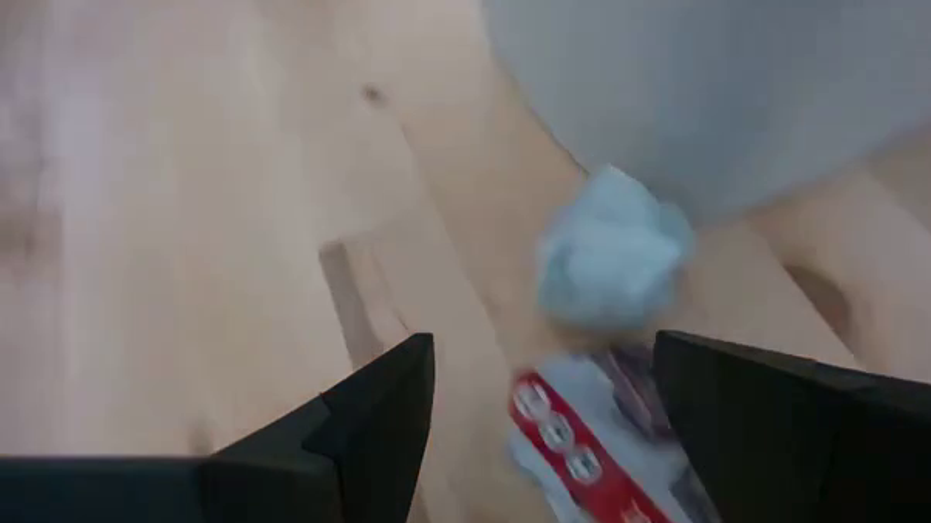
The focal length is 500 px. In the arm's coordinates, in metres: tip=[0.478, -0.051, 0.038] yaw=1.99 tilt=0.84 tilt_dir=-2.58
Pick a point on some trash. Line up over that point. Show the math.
Trash: pixel (614, 259)
Going straight down, the gripper lands at: (551, 381)
Error right in the image ≈ 0.017 m
Error up in the image ≈ 0.022 m
Image right, in the arm's axes = (cos(yaw), sin(yaw)) = (cos(1.99), sin(1.99)) = (-0.407, 0.913)
Image up, in the arm's axes = (-sin(yaw), cos(yaw)) = (-0.913, -0.407)
Move = error right × image right + error up × image up = 0.017 × (-0.407, 0.913) + 0.022 × (-0.913, -0.407) = (-0.027, 0.007) m
New position = tip + move = (0.478, -0.051) + (-0.027, 0.007) = (0.451, -0.044) m
Distance to move = √((-0.027)² + 0.007²) = 0.028 m
Lined up to begin with (within 0.02 m)? 0.028 ≥ 0.02, so no
